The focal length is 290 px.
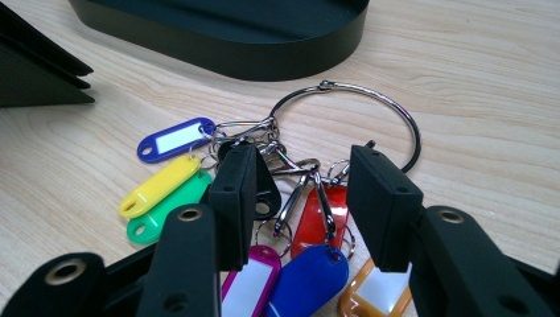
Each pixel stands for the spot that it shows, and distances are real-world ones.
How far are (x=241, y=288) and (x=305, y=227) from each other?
0.038 m

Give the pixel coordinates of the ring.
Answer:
[402,115]

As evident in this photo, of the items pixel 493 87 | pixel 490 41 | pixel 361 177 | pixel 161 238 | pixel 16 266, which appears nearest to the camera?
pixel 161 238

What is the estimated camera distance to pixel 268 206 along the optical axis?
0.127 metres

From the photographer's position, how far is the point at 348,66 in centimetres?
21.1

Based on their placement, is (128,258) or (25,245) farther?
(25,245)

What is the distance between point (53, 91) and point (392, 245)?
0.218 meters

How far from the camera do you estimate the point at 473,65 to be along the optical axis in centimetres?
20.8

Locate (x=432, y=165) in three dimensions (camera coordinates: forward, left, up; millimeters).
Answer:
(156, -84, -3)

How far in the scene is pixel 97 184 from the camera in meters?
0.156

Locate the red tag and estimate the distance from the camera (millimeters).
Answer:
(315, 219), 133 millimeters

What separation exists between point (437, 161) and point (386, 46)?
11.2 cm

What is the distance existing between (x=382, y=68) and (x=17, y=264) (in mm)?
240

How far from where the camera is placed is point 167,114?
18.6cm

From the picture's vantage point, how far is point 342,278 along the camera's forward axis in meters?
0.113

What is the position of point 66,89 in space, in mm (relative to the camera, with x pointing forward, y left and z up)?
(183, 136, 45)

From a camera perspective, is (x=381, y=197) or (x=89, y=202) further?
(x=89, y=202)

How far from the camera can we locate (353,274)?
0.405ft

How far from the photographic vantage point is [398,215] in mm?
74
